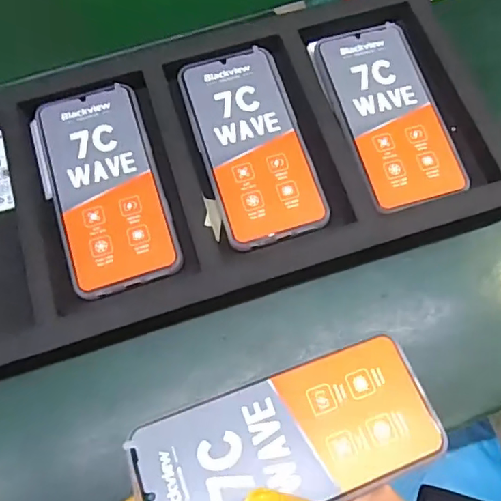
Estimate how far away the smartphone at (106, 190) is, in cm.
39.8
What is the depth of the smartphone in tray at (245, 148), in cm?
41.1
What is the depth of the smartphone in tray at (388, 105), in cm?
42.4
